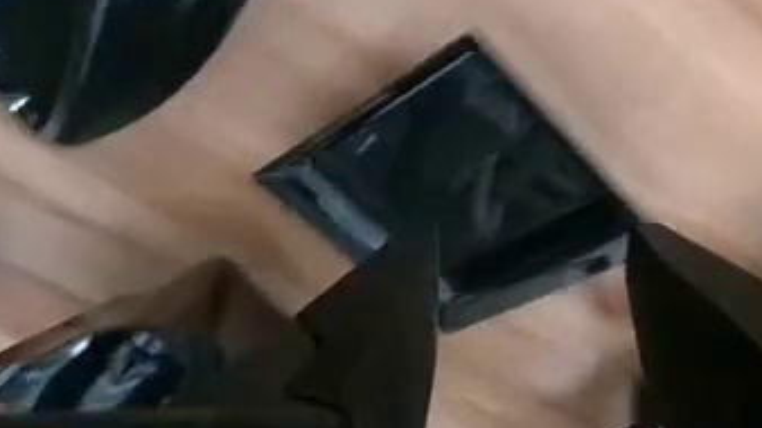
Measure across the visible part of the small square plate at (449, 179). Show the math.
Real size ≈ 5.7 cm
Opposite edges: (363, 106), (540, 299)
Size in the image = √((540 − 363)² + (299 − 106)²) = 262 px
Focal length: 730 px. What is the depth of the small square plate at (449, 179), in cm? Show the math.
Depth = focal length × real size / size in the image = 730 × 5.7 / 262 = 15.9 cm
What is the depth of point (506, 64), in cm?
14.6
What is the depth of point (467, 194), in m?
0.150
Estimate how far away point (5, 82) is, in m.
0.127
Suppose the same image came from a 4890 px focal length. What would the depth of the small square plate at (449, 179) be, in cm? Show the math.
Depth = focal length × real size / size in the image = 4890 × 5.7 / 262 = 106.4 cm
